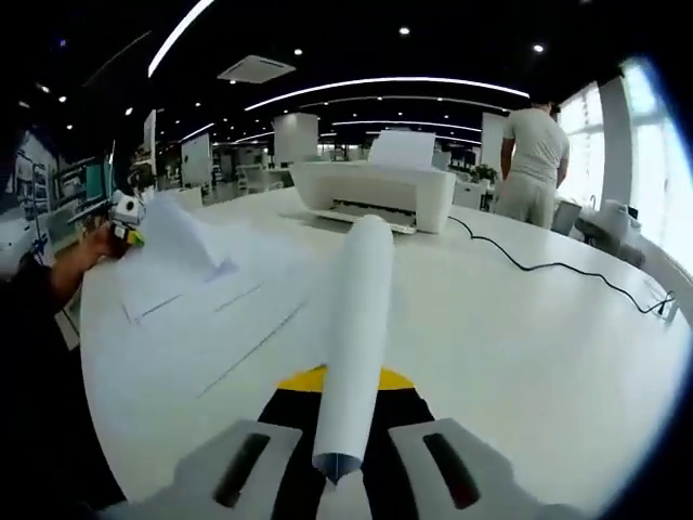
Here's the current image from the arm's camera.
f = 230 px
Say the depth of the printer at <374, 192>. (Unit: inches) 21.3
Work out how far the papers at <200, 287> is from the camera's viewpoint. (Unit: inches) 10.7
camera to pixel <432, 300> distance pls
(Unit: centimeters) 26.4
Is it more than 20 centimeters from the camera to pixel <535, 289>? Yes.
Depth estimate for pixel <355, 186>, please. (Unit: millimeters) 550
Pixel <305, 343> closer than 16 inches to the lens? Yes.
